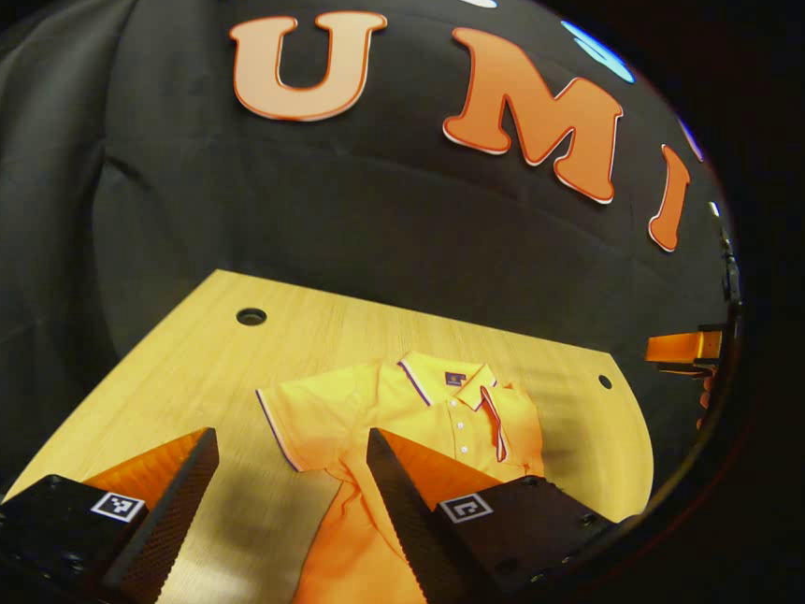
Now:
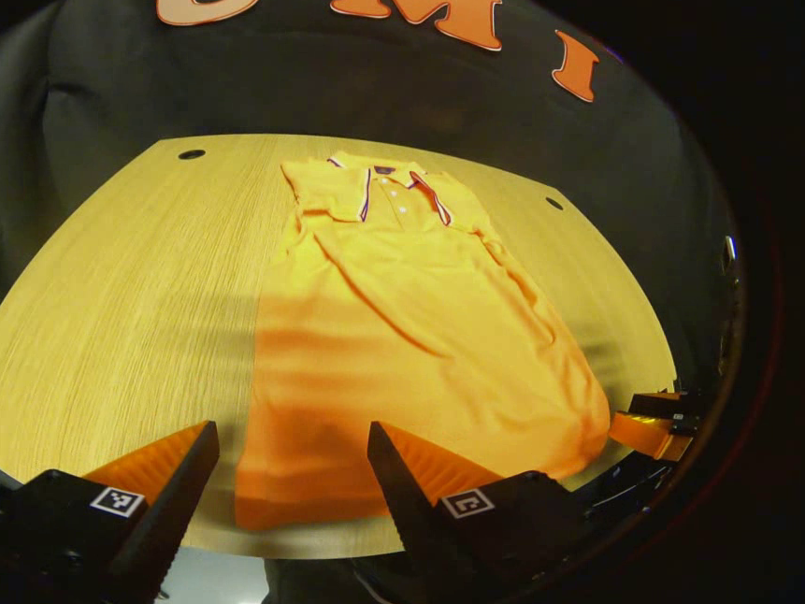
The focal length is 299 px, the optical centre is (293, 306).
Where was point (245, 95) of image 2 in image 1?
[322, 250]
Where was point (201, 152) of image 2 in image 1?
[262, 316]
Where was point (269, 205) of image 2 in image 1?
[332, 433]
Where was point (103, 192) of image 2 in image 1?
[150, 343]
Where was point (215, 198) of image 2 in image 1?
[275, 408]
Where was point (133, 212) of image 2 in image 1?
[182, 399]
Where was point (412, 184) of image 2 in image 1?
[479, 405]
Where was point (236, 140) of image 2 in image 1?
[303, 301]
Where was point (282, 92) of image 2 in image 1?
[363, 254]
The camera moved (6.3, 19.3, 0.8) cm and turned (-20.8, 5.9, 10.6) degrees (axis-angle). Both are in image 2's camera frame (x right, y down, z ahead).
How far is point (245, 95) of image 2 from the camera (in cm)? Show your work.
In image 1: (322, 250)
Lens distortion: too large to triangulate
Estimated depth: about 49.2 cm
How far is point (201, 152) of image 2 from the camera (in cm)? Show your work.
In image 1: (262, 316)
Lens distortion: too large to triangulate
Estimated depth: about 52.1 cm
